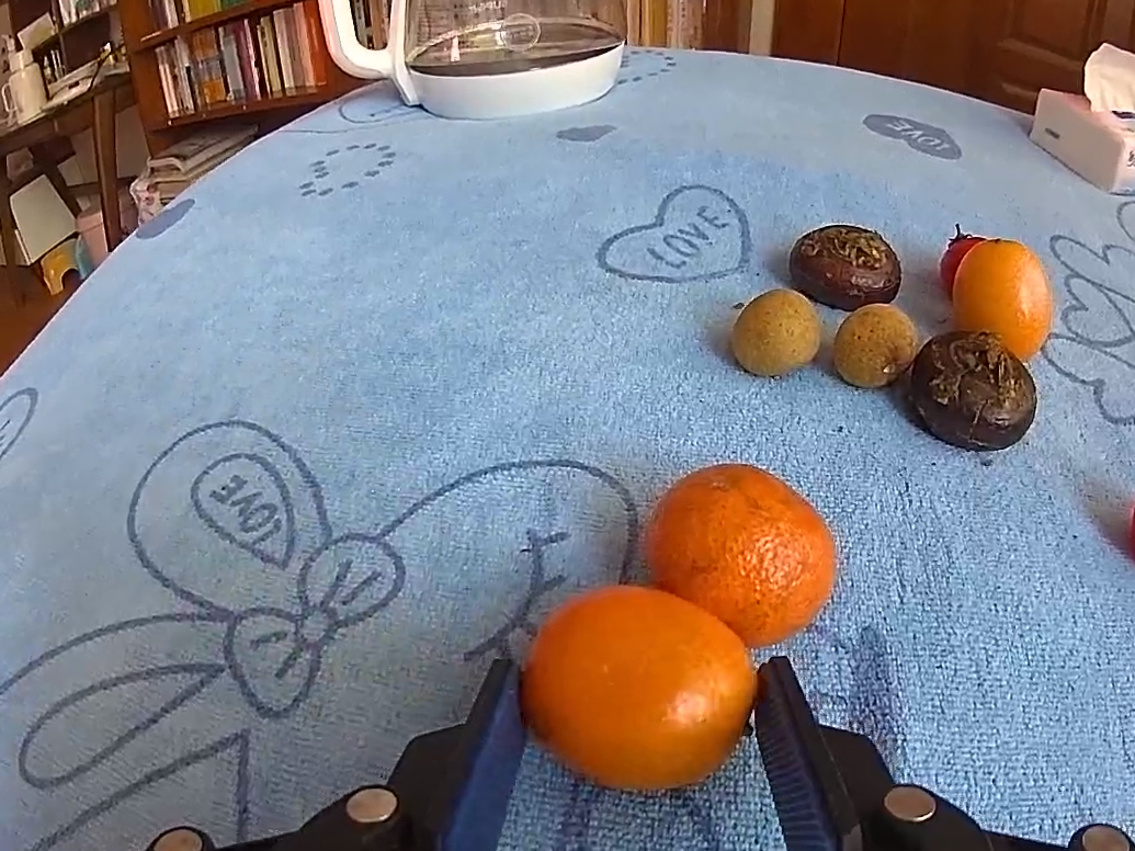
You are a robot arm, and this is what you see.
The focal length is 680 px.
I'd like to know the width of the tangerine at pixel (x=637, y=688). (in millimeters) Roughly is fine. 38
